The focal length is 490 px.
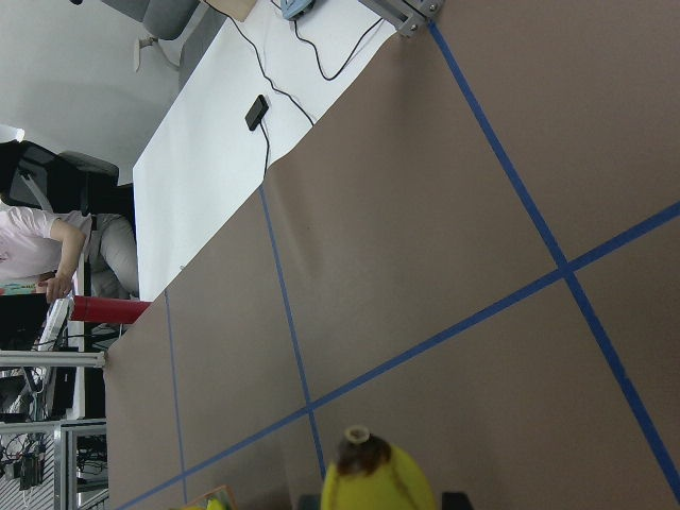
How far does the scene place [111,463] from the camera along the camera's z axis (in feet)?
3.928

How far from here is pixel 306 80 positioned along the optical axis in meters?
1.004

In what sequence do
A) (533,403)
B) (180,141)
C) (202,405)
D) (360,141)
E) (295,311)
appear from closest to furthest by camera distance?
(533,403) → (360,141) → (295,311) → (202,405) → (180,141)

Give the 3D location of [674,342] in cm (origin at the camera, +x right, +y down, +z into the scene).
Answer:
(26.1, 7.0, 38.3)

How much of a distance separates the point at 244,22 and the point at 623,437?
3.999ft

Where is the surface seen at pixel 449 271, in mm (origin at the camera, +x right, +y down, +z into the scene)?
(123, 20, 550)

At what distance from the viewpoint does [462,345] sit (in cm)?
52.2

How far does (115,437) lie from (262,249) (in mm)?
725

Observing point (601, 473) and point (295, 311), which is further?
point (295, 311)

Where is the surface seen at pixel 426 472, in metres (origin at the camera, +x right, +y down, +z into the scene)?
(0.094, 0.238, 0.532)

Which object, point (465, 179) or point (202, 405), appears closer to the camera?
point (465, 179)

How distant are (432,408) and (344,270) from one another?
8.82 inches

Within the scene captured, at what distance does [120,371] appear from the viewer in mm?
1240

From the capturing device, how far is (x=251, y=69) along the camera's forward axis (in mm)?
1187

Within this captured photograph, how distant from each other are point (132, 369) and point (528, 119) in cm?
105.9

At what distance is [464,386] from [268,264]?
1.363 ft

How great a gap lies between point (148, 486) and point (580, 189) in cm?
101.5

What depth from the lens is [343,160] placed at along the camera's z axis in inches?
28.12

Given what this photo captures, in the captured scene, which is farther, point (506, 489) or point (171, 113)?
point (171, 113)

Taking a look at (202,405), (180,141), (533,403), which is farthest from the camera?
(180,141)

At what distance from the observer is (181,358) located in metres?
1.004

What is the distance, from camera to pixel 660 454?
37.8cm

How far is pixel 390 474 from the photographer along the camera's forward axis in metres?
0.143
